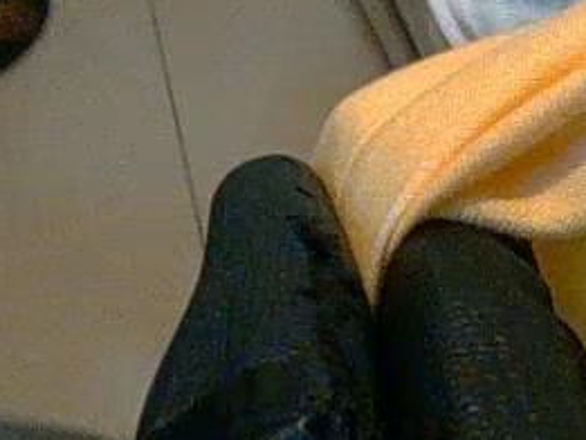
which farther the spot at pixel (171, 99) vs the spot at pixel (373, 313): The spot at pixel (171, 99)
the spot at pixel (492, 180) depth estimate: 3 inches
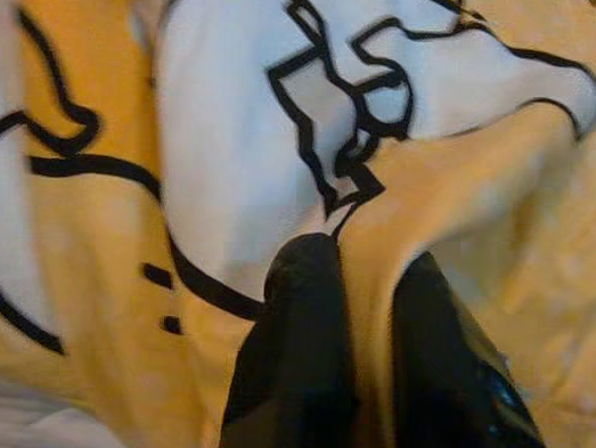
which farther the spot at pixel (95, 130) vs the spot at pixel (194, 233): The spot at pixel (95, 130)
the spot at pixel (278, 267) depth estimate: 3 inches
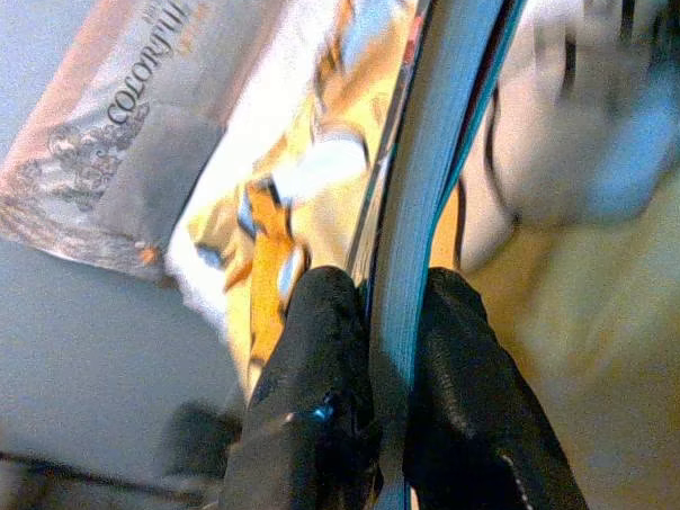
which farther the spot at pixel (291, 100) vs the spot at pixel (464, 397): The spot at pixel (291, 100)
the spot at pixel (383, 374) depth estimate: 3 inches
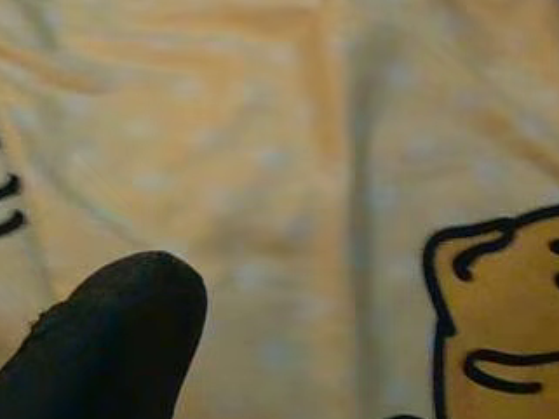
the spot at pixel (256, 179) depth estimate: 11 inches
